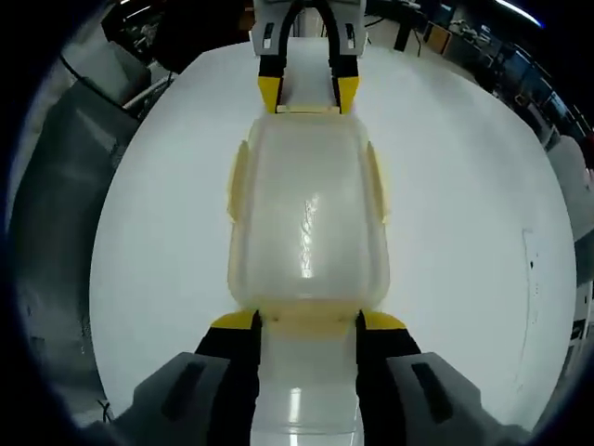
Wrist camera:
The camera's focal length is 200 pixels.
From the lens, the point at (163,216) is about 0.145 metres away.
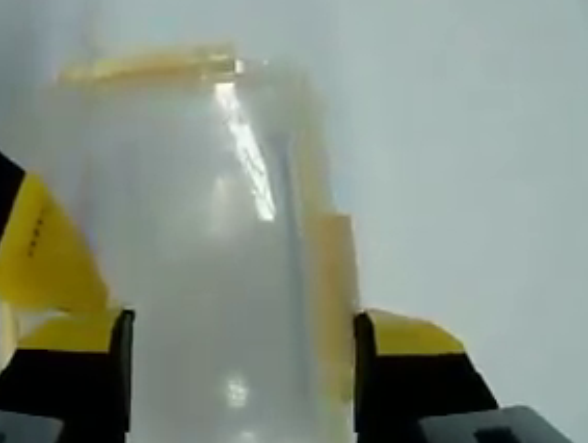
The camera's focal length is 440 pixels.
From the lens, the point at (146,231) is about 0.201 metres away.
